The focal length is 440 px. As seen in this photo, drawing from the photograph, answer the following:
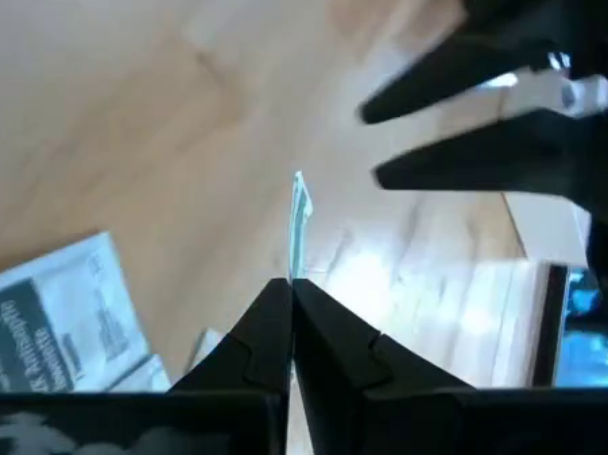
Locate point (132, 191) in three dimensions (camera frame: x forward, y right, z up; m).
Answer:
(0.142, -0.058, 0.012)

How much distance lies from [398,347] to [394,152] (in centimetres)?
22.8

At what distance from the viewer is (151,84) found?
0.149 metres

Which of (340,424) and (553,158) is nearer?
(340,424)

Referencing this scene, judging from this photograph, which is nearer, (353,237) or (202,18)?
(202,18)

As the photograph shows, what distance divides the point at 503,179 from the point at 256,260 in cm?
9.8

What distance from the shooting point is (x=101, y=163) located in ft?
0.440

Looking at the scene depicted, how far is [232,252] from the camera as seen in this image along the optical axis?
177 millimetres

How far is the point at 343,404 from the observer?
67 mm

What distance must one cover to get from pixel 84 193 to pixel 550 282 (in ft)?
2.010

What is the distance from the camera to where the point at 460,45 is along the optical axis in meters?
0.128

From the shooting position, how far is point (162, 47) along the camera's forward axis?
0.153 metres

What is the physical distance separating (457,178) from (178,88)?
0.333ft

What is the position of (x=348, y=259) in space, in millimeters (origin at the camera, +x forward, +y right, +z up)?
(243, 23, -17)

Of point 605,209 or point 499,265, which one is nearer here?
point 605,209

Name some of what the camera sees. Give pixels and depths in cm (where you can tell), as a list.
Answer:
- thin greenish strip (298,224)
- printed packet (31,330): 11.5 cm

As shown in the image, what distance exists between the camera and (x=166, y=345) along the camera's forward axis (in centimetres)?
15.1

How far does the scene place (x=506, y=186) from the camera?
14.2 cm
